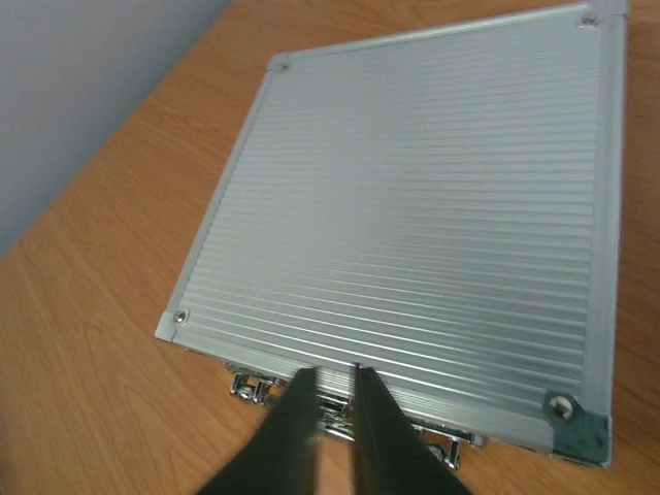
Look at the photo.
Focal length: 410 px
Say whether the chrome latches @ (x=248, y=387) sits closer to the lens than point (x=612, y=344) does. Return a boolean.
False
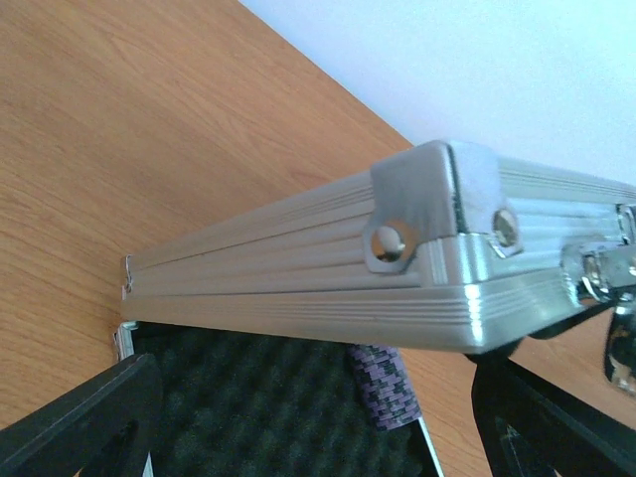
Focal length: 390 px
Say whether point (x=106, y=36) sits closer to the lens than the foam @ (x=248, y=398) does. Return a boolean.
False
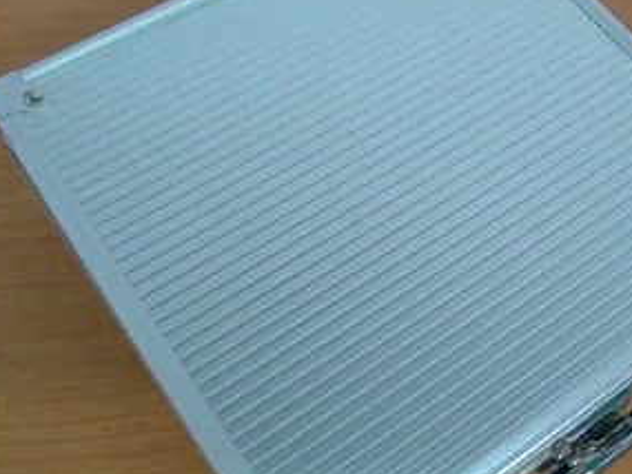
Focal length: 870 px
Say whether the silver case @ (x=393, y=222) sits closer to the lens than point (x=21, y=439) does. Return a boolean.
True
